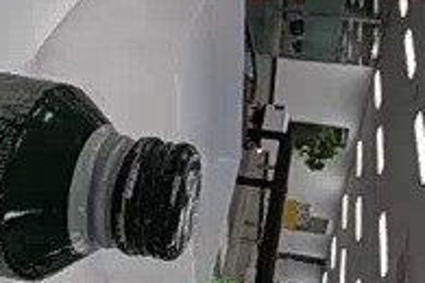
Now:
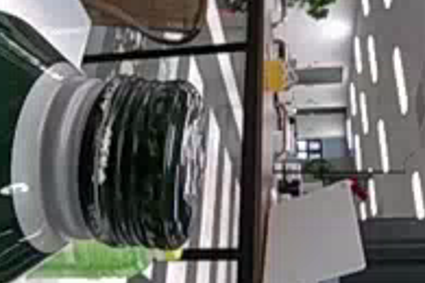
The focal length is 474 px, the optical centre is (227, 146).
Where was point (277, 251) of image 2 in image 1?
out of view
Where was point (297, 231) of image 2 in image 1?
out of view
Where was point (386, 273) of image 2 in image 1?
out of view
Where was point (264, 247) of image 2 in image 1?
out of view
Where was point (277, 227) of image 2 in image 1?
out of view
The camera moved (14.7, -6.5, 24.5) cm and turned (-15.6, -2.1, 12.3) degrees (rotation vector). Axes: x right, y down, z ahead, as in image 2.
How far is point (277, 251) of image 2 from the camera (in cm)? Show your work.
In image 1: out of view, so can't triangulate
Depth ≈ 120.8 cm
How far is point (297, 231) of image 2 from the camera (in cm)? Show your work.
In image 1: out of view, so can't triangulate
Depth ≈ 122.7 cm
